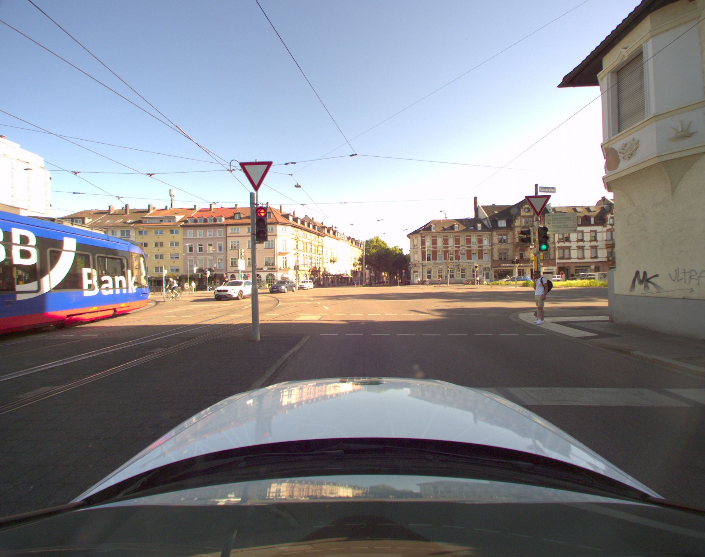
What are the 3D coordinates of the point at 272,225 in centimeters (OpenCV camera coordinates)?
(-1863, -1115, 5815)

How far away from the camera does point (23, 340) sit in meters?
6.86

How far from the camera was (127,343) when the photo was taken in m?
6.27

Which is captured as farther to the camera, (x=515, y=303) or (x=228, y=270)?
(x=228, y=270)

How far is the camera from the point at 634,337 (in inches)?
240

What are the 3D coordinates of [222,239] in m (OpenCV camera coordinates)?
(-29.77, -8.12, 58.36)

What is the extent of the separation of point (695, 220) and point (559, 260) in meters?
62.9

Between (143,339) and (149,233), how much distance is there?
6697 cm

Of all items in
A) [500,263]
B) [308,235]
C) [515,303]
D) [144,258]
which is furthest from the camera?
[308,235]

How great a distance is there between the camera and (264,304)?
15482mm

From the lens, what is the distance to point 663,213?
6.31 metres

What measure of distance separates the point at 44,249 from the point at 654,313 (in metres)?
16.4

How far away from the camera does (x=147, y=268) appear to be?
1286 cm

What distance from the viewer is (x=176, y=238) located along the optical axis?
58465 millimetres

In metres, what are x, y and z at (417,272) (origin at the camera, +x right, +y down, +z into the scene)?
(13.31, -1.04, 58.73)

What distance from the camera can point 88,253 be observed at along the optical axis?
356 inches

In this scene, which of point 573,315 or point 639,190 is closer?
point 639,190

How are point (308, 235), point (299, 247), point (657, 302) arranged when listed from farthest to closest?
point (308, 235) > point (299, 247) > point (657, 302)

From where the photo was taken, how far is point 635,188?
6815 millimetres

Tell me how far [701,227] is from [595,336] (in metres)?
3.02

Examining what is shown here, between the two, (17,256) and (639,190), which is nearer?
(639,190)

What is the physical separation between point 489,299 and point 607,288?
875 cm

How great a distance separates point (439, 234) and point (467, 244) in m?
6.38
